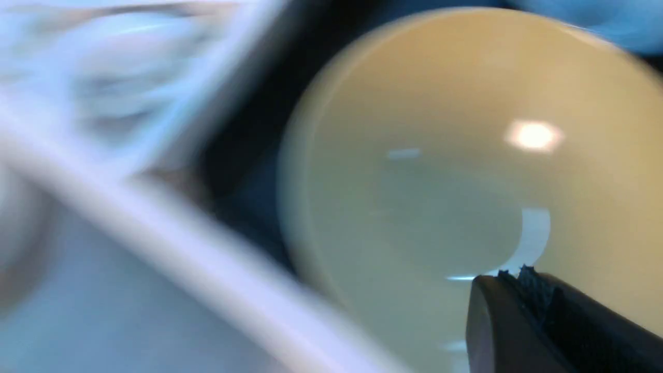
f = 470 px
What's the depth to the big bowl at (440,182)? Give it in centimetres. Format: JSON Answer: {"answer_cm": 31.3}
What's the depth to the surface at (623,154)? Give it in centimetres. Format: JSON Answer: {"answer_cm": 27.0}
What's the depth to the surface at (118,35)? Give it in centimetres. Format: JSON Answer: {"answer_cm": 30.5}
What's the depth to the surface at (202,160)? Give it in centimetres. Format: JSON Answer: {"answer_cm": 34.9}
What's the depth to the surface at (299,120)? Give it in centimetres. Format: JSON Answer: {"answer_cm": 34.8}
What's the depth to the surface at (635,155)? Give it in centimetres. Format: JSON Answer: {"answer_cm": 26.6}
